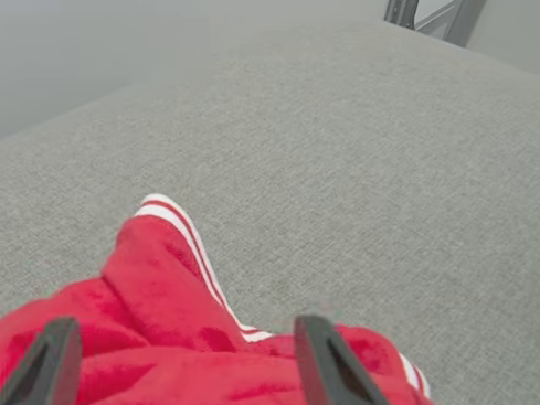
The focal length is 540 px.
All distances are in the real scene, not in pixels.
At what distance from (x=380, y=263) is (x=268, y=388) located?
0.615 ft

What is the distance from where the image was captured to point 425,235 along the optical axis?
318 millimetres

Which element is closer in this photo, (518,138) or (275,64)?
(518,138)

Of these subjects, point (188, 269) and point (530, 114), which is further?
point (530, 114)

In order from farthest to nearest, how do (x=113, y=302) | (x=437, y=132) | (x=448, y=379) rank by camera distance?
(x=437, y=132) → (x=448, y=379) → (x=113, y=302)

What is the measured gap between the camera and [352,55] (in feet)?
1.703

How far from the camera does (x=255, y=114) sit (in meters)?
0.411

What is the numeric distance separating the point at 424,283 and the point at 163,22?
630 mm

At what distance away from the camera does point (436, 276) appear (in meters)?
0.294

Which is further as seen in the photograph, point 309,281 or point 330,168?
point 330,168

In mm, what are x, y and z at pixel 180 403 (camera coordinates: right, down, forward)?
(-19, 44, 113)

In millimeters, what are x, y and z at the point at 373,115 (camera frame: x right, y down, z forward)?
(75, -62, 426)

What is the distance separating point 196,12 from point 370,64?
417 millimetres

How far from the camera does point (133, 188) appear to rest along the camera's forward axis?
0.325m

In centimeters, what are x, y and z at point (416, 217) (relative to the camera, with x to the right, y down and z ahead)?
(8.4, 1.0, 33.0)

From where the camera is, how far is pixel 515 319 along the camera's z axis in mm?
280

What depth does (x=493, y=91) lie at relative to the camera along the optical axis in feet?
1.608

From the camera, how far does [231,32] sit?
2.988 feet

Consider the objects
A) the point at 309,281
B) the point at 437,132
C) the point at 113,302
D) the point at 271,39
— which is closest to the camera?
the point at 113,302

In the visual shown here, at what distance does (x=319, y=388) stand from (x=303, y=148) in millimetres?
297

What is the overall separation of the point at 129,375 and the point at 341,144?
281mm

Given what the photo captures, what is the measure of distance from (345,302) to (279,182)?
0.326 ft

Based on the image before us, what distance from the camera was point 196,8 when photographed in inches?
32.83
